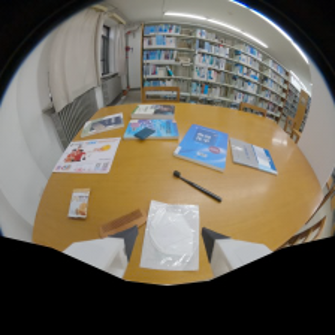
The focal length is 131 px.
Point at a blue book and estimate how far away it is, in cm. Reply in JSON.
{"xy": [202, 145], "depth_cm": 55.1}
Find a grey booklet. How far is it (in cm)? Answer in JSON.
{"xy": [253, 156], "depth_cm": 53.0}
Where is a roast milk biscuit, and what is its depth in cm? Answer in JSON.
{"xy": [78, 204], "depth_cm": 32.9}
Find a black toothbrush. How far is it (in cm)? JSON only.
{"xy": [196, 186], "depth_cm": 40.8}
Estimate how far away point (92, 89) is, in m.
1.719
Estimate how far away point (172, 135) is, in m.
0.593
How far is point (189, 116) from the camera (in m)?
0.793
